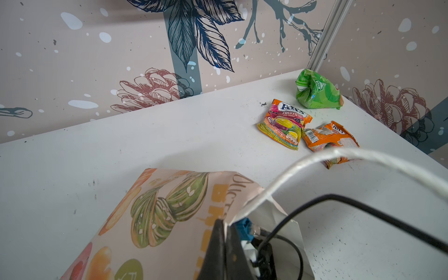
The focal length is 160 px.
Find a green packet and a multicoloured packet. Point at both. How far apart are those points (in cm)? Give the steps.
Green packet: at (318, 94), depth: about 51.0 cm
Multicoloured packet: at (285, 120), depth: about 47.4 cm
Difference in the image plane: about 14.5 cm
Depth difference = 51.0 - 47.4 = 3.6 cm
Total distance = sqrt(difference in the image plane^2 + depth difference^2) = sqrt(14.5^2 + 3.6^2) = 14.9 cm
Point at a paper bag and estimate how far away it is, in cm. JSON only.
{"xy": [150, 242], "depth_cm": 11.1}
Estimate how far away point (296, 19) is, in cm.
59.3
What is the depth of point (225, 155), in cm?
43.5
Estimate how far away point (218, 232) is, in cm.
8.0
